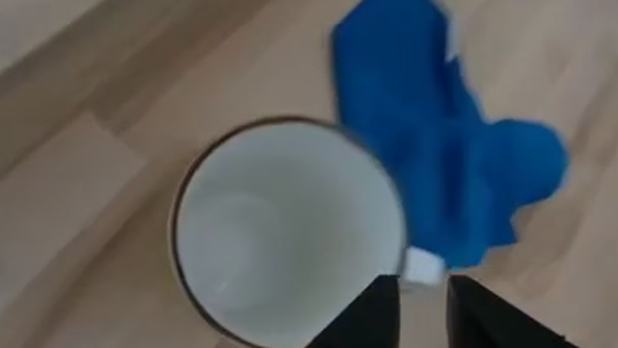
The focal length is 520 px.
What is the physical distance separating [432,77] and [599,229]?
0.685 feet

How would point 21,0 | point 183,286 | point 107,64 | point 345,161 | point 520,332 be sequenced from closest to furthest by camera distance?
point 520,332
point 21,0
point 183,286
point 345,161
point 107,64

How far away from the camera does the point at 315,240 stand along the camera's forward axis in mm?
198

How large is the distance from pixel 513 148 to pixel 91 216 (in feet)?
0.926

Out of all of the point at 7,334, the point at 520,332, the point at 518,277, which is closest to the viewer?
the point at 520,332

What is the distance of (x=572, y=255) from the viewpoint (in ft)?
1.329

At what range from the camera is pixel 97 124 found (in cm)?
29.5

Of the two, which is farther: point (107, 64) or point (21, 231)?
point (107, 64)

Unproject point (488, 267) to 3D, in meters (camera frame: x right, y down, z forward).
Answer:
(0.136, 0.071, 0.371)

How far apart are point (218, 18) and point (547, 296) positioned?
1.042 feet

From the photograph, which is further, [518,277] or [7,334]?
[518,277]

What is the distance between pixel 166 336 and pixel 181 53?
16.2cm

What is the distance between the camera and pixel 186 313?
11.51 inches

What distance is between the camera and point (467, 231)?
32.1 cm

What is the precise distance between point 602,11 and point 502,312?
50.2 cm

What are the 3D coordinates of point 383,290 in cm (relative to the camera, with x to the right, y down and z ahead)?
(1.4, 2.1, 9.3)

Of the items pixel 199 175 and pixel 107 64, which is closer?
pixel 199 175

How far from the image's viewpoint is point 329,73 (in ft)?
1.160

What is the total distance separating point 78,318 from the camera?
0.899 ft

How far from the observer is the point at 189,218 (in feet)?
0.605

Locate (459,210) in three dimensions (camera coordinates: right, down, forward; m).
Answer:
(0.099, 0.024, 0.328)

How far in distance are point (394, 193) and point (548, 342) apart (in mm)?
147

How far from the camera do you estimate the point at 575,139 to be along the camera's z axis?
16.93 inches
